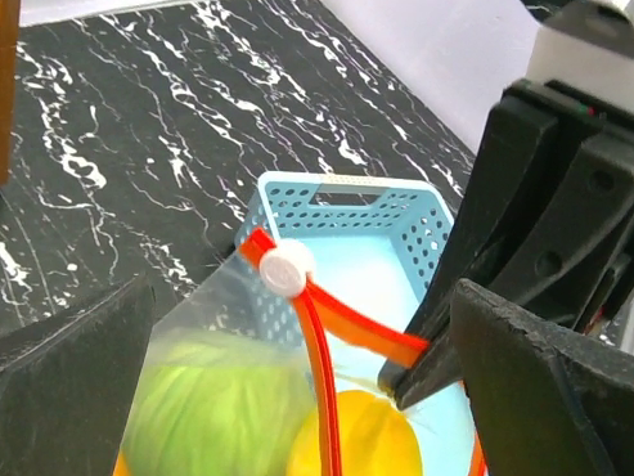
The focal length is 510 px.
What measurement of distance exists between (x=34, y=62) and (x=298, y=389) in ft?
1.386

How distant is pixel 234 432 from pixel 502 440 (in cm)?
14.0

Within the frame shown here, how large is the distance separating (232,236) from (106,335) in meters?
0.357

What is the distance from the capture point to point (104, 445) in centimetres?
11.4

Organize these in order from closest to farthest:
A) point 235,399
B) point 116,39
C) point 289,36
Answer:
point 235,399
point 116,39
point 289,36

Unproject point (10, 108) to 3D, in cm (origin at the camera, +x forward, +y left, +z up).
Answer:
(31.7, 19.9, 8.4)

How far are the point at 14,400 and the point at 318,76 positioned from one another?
0.667 metres

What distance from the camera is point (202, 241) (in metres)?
0.451

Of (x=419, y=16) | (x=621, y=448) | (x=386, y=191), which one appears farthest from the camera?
(x=419, y=16)

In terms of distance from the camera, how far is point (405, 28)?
0.821m

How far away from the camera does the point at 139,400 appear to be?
234 millimetres

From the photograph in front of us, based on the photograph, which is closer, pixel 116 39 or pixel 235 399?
pixel 235 399

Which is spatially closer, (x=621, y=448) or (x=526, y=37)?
(x=621, y=448)

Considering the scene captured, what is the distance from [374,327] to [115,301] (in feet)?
0.292

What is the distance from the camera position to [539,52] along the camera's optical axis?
0.186m

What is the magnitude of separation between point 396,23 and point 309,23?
15.8cm

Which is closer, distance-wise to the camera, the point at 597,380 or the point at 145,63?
the point at 597,380

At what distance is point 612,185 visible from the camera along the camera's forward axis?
6.29 inches

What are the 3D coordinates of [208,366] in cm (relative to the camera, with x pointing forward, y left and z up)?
(24.1, 5.2, -6.1)

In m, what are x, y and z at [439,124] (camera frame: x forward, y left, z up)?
(0.783, -0.189, 0.177)

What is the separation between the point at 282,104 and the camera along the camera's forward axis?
2.029 ft

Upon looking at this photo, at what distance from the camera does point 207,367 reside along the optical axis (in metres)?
0.241

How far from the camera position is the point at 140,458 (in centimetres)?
22.6
